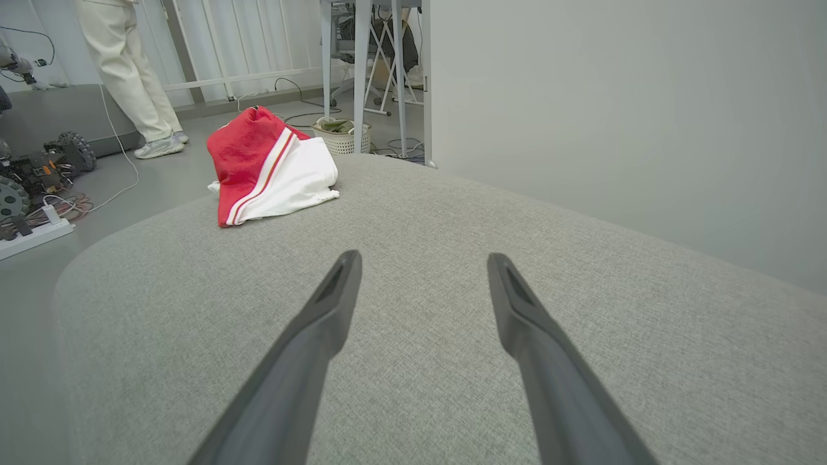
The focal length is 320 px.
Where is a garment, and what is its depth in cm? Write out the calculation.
Pixel: (265, 168)
Endpoints: (216, 174), (326, 146)
Apparent span = √((326 - 216)² + (174 - 146)²) = 114 px
Real span ≈ 14.4 cm
Distance = focal length · real span / apparent span = 320 · 14.4 / 114 = 40.4 cm
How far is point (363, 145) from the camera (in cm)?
140.1
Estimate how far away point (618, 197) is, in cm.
54.5
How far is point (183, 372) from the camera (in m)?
0.223
